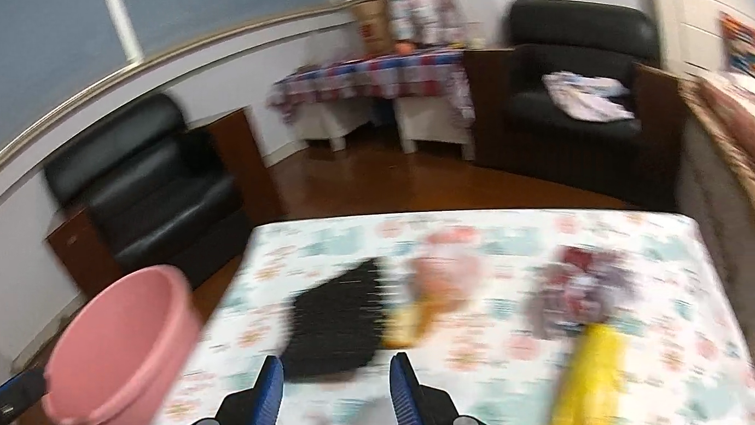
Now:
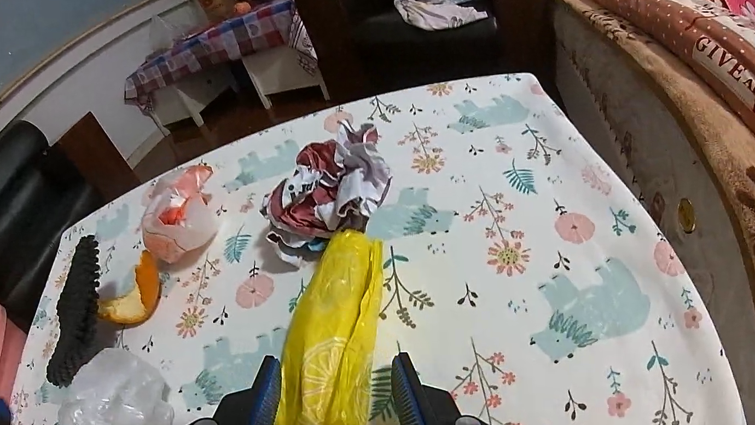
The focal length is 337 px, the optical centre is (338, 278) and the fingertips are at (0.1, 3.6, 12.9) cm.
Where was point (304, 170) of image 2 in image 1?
[581, 271]
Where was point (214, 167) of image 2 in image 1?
[475, 232]
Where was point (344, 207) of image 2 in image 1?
[610, 310]
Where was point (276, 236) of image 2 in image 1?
[548, 313]
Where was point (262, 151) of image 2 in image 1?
[508, 229]
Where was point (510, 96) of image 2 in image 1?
[674, 238]
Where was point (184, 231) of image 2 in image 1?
[463, 283]
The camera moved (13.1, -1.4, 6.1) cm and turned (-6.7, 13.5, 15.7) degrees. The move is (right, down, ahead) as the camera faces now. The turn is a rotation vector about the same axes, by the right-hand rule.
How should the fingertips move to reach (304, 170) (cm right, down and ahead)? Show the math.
Same point in image 1: (581, 271)
Lens distortion: too large to triangulate
Depth by eye ≈ 15.9 cm
Right of the camera ≈ -1.7 cm
Down from the camera ≈ -5.3 cm
From the fingertips = (right, down, depth) - fingertips = (-1.7, -5.3, 15.9) - (0.1, 3.6, 12.9) = (-1.8, -8.9, 3.0) cm
Between the fingers? no
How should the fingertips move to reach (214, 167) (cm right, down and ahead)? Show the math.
Same point in image 1: (475, 232)
Lens distortion: too large to triangulate
Depth by eye ≈ 26.0 cm
Right of the camera ≈ -10.5 cm
Down from the camera ≈ -9.4 cm
From the fingertips = (right, down, depth) - fingertips = (-10.5, -9.4, 26.0) - (0.1, 3.6, 12.9) = (-10.6, -13.0, 13.1) cm
Between the fingers? no
